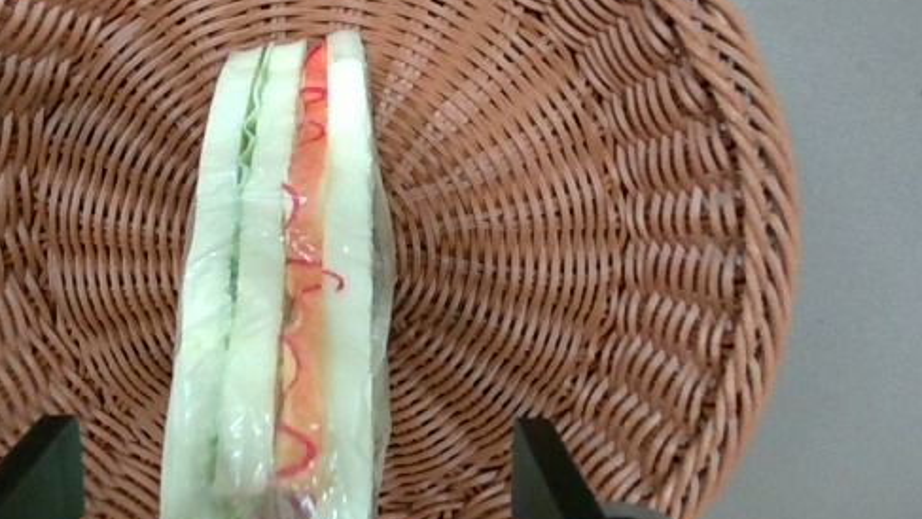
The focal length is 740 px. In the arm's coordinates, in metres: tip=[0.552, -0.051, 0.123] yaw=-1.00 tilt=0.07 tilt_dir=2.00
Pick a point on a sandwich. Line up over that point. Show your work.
Sandwich: at (277, 334)
Going straight down, the gripper lands at: (306, 414)
Error right in the image ≈ -0.008 m
Error up in the image ≈ 0.015 m
Image right, in the arm's axes = (cos(yaw), sin(yaw)) = (cos(-1.00), sin(-1.00)) = (0.540, -0.841)
Image up, in the arm's axes = (-sin(yaw), cos(yaw)) = (0.841, 0.540)
Move = error right × image right + error up × image up = -0.008 × (0.540, -0.841) + 0.015 × (0.841, 0.540) = (0.008, 0.015) m
Target = tip + move = (0.552, -0.051) + (0.008, 0.015) = (0.560, -0.036) m
Distance to move = √(0.008² + 0.015²) = 0.017 m
Lined up already (within 0.02 m)? 0.017 < 0.02, so yes
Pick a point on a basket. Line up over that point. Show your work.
Basket: at (580, 146)
Going straight down, the gripper lands at: (306, 414)
Error right in the image ≈ 0.085 m
Error up in the image ≈ 0.052 m
Image right, in the arm's axes = (cos(yaw), sin(yaw)) = (cos(-1.00), sin(-1.00)) = (0.540, -0.841)
Image up, in the arm's axes = (-sin(yaw), cos(yaw)) = (0.841, 0.540)
Move = error right × image right + error up × image up = 0.085 × (0.540, -0.841) + 0.052 × (0.841, 0.540) = (0.090, -0.043) m
Target = tip + move = (0.552, -0.051) + (0.090, -0.043) = (0.642, -0.094) m
Distance to move = √(0.090² + (-0.043)²) = 0.100 m
Lined up already (within 0.02 m)? 0.100 ≥ 0.02, so no
